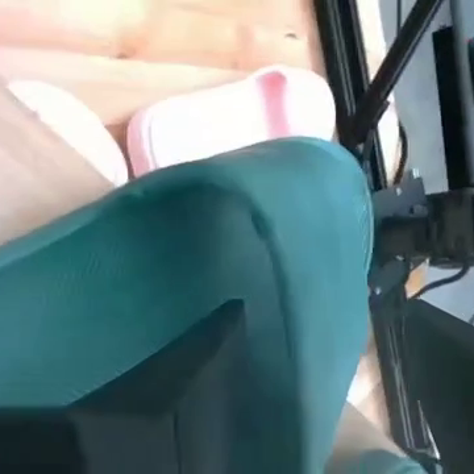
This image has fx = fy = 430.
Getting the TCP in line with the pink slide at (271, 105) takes 1.0 in left and 1.3 in up.
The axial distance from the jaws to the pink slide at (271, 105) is 12.0 in.
